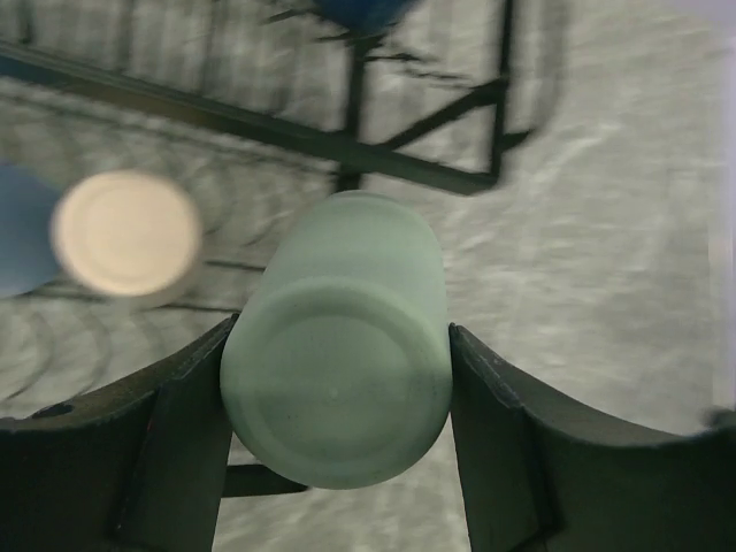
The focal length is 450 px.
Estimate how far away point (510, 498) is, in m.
0.080
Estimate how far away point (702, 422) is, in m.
0.659
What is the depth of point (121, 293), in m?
0.207
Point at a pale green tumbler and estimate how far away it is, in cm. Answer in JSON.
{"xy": [336, 374], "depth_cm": 11.2}
